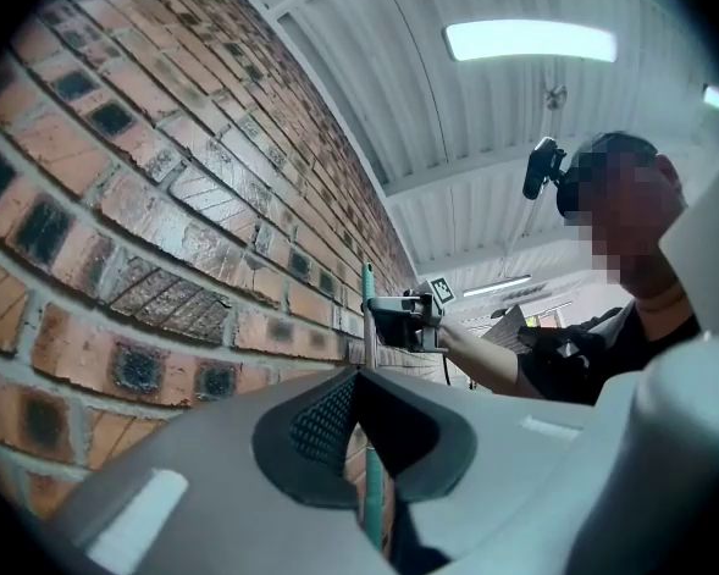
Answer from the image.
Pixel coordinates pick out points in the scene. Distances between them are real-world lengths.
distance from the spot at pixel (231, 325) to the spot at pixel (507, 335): 1.698m
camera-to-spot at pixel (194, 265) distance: 0.145m
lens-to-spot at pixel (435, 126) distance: 1.067m
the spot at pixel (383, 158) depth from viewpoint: 1.348m
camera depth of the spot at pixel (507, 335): 1.215m
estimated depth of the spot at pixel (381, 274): 0.749m
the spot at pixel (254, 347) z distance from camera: 0.192m
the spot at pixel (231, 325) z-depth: 0.172m
